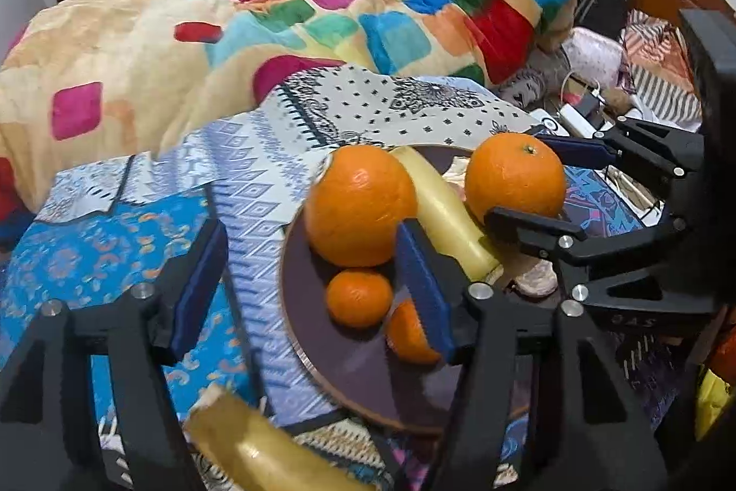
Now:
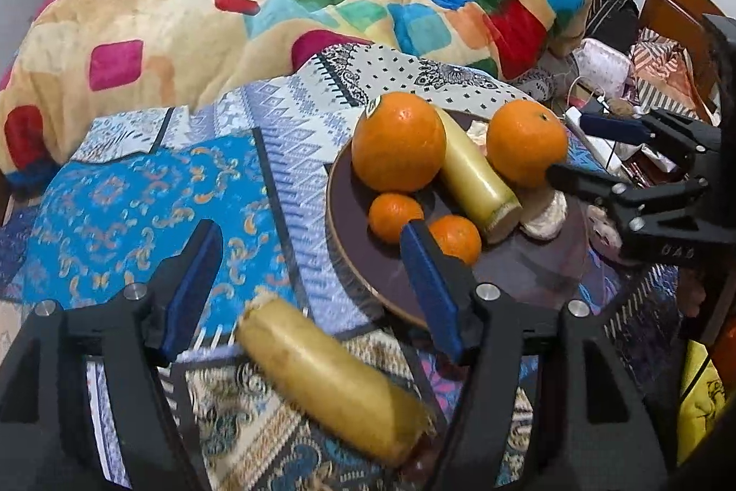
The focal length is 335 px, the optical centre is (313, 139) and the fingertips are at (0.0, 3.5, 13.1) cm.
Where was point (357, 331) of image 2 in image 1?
[321, 420]
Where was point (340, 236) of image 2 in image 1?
[293, 324]
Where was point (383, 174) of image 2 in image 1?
[339, 251]
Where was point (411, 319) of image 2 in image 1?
[374, 418]
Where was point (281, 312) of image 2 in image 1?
[230, 411]
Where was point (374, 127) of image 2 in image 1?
[325, 196]
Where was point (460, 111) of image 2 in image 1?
[439, 144]
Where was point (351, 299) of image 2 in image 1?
[312, 386]
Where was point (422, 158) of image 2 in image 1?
[381, 232]
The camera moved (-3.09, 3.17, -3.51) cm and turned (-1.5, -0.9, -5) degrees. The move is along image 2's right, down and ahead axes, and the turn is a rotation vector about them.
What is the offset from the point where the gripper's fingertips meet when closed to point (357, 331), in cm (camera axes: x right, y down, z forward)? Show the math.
Match in image 1: (321, 420)
Lens distortion: too large to triangulate
Estimated depth ≈ 16.2 cm
Right of the camera ≈ 2.5 cm
Down from the camera ≈ 10.6 cm
Offset = (right, down, depth) − fingertips = (2.5, 10.6, 16.2) − (0.0, 3.5, 13.1) = (2.5, 7.1, 3.1) cm
Between the fingers? no
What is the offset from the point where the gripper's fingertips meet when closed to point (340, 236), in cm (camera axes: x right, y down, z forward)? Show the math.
Match in image 1: (293, 324)
Lens distortion: too large to triangulate
Estimated depth ≈ 18.7 cm
Right of the camera ≈ 1.6 cm
Down from the camera ≈ 5.6 cm
Offset = (right, down, depth) − fingertips = (1.6, 5.6, 18.7) − (0.0, 3.5, 13.1) = (1.6, 2.1, 5.6) cm
Between the fingers? no
